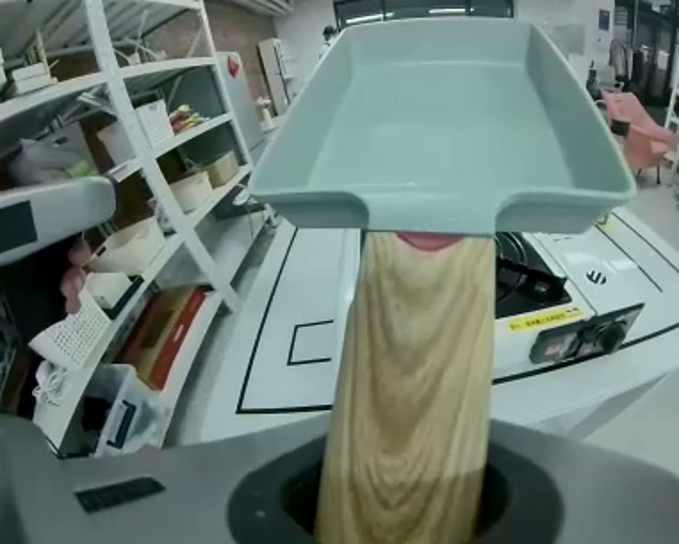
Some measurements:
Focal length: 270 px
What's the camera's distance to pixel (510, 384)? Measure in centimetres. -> 23.9 centimetres.
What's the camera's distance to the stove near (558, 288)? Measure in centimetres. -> 20.7 centimetres.
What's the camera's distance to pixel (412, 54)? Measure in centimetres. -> 15.2 centimetres.
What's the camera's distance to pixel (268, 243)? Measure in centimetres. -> 235.0 centimetres.
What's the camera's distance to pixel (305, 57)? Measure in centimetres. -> 432.9 centimetres.
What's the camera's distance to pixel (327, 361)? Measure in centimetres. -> 33.8 centimetres.
